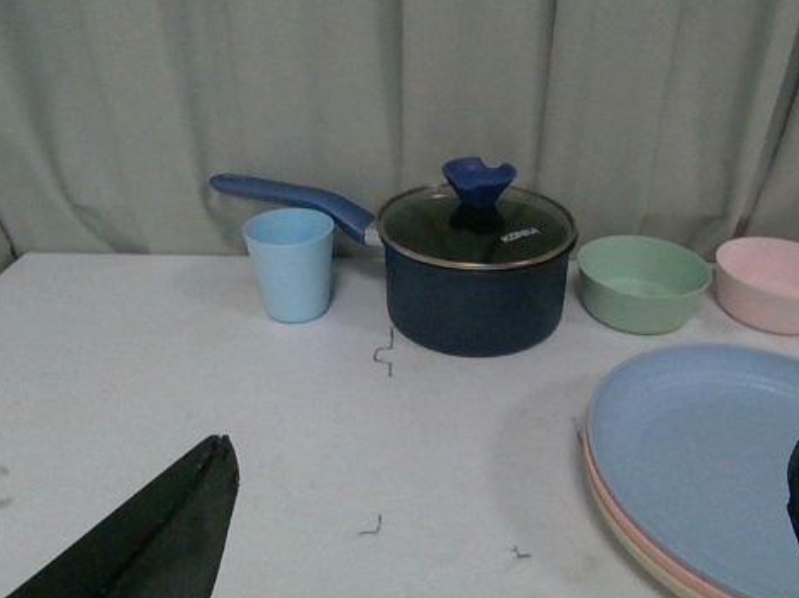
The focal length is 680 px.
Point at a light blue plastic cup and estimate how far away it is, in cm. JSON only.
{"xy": [296, 280], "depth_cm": 56.9}
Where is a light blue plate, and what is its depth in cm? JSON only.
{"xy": [696, 426], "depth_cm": 47.2}
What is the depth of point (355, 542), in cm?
39.7
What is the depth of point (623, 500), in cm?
37.8
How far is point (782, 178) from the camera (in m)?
0.64
